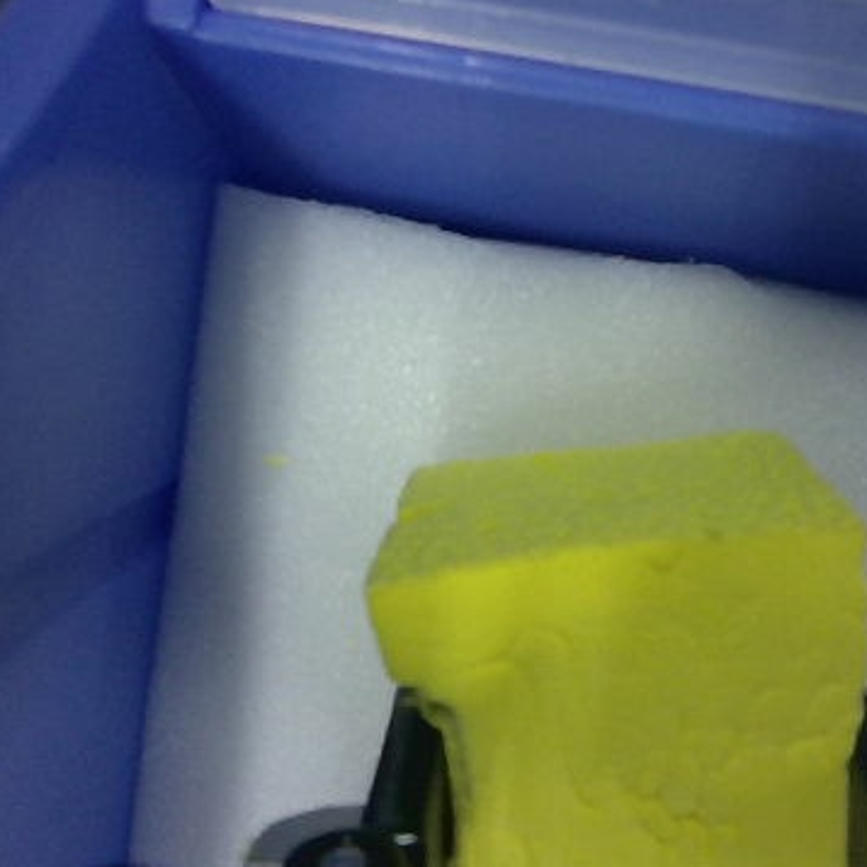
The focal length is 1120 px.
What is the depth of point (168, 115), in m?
0.177
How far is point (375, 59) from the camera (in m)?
0.163
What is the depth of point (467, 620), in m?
0.133
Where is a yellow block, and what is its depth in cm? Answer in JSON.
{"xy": [627, 627], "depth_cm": 13.3}
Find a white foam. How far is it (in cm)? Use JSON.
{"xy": [375, 348], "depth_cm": 20.3}
